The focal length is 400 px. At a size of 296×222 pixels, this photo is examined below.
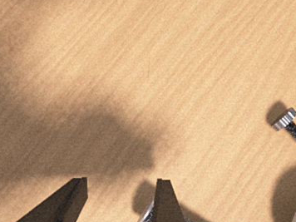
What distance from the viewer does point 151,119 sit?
20.1cm

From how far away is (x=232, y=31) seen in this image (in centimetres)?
21.7

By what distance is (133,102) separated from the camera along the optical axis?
202mm

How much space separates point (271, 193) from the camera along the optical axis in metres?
0.199

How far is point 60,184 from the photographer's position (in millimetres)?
189
